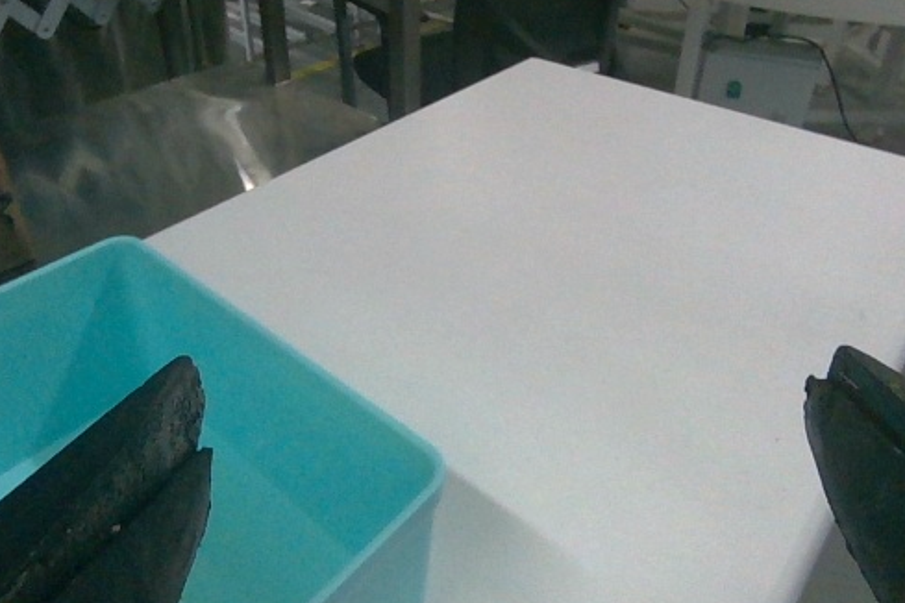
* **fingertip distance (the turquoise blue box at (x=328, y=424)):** 0.23 m
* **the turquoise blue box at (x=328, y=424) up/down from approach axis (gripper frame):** 0.17 m down
